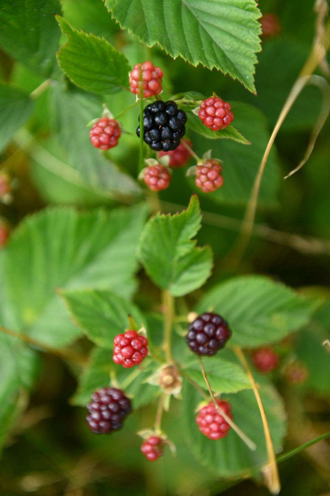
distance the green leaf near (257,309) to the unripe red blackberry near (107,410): 0.078 m.
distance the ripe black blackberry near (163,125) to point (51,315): 0.135 m.
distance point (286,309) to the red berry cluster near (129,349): 0.085 m.
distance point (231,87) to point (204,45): 0.077 m.
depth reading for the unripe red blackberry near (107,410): 0.226 m.
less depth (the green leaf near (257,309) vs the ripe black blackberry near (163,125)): The ripe black blackberry.
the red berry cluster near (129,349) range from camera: 0.205 m.
